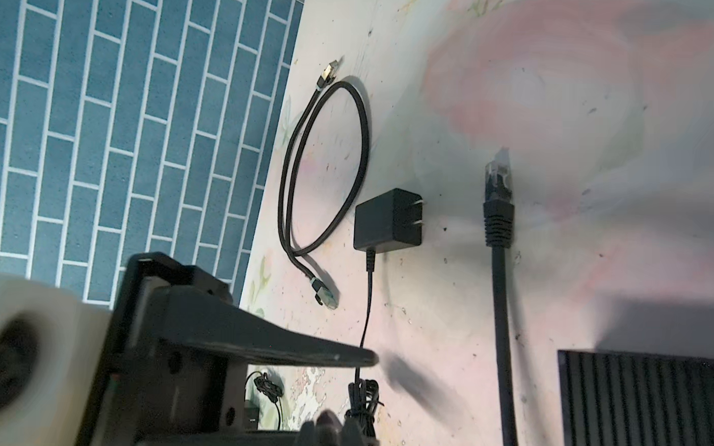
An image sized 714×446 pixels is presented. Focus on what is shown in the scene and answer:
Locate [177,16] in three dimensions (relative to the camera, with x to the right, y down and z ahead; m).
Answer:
(-0.295, -0.314, 0.551)

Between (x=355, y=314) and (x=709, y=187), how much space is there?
224 mm

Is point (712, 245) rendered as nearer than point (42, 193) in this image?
Yes

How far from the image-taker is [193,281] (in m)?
0.134

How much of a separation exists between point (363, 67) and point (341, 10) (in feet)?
0.411

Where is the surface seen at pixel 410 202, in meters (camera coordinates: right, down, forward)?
(0.036, -0.012, 0.245)

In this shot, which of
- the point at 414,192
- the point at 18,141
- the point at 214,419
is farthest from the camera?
the point at 18,141

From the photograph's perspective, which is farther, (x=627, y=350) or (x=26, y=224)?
(x=26, y=224)

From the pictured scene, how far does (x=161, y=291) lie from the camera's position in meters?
0.112

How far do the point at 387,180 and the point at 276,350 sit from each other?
20.6cm

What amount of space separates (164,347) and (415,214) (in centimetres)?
18.2

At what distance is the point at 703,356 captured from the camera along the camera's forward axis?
12.4 centimetres

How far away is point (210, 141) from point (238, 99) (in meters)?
0.089

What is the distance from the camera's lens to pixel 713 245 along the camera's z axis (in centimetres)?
12.7

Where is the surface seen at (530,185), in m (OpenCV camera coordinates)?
(0.088, -0.017, 0.187)

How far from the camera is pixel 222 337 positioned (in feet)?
0.338

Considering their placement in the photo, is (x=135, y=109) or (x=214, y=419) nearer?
(x=214, y=419)

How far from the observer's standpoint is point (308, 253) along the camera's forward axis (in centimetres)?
40.1

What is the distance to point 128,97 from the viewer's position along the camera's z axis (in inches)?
21.10

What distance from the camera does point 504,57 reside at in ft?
0.712

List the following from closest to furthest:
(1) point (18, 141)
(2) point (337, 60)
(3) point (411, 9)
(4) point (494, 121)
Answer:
(4) point (494, 121), (3) point (411, 9), (2) point (337, 60), (1) point (18, 141)

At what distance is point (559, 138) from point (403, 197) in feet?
0.311

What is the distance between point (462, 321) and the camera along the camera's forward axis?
0.672 ft
